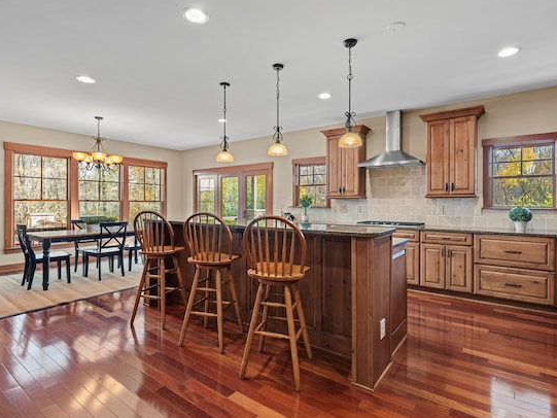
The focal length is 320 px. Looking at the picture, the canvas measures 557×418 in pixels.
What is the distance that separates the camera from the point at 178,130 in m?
6.29

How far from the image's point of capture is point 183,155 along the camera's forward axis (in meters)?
8.45

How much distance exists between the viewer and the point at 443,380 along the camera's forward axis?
2.18 meters

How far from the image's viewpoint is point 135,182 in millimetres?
7493

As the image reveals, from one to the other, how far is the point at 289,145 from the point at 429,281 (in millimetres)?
3574

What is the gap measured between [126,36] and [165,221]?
1.71 meters

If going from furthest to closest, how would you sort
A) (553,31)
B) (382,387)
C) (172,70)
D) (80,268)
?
(80,268), (172,70), (553,31), (382,387)

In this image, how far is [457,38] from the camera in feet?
9.18

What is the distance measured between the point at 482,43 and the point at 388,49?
0.83 m

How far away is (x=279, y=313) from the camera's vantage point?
112 inches

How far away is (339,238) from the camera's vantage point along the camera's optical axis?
2506mm

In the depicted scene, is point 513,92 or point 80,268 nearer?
point 513,92

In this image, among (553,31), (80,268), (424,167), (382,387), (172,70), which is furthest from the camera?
(80,268)

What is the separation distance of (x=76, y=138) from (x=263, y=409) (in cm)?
656

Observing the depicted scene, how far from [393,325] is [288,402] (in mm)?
1097

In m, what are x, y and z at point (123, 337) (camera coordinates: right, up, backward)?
(-1.39, -1.14, -2.90)

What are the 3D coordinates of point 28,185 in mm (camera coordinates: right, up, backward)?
(-4563, 426, -5908)

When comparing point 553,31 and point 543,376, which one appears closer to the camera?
point 543,376

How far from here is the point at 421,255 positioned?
423cm

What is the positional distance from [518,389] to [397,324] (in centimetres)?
85

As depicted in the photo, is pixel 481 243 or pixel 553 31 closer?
pixel 553 31

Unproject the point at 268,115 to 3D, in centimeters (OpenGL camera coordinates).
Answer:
(-17, 156, -533)

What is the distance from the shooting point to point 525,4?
2.30 m
